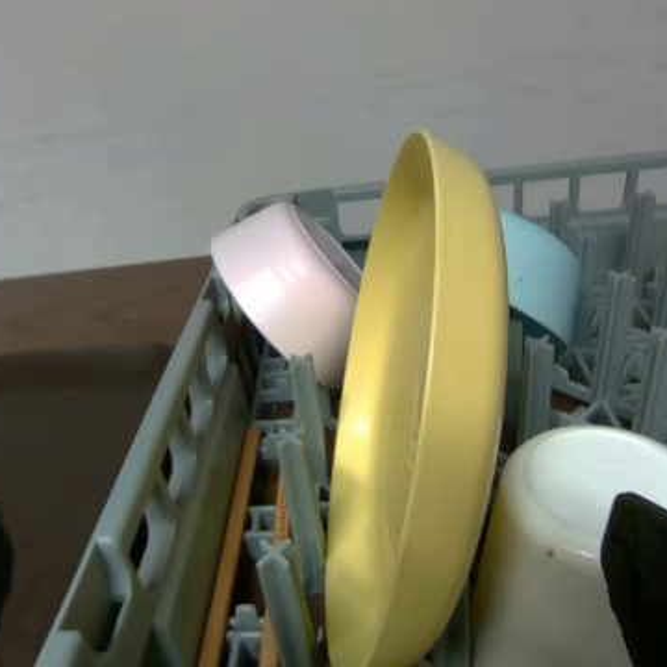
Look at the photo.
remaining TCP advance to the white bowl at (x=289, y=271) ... 0.225 metres
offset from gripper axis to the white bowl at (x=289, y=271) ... left by 0.004 metres, then down by 0.031 metres
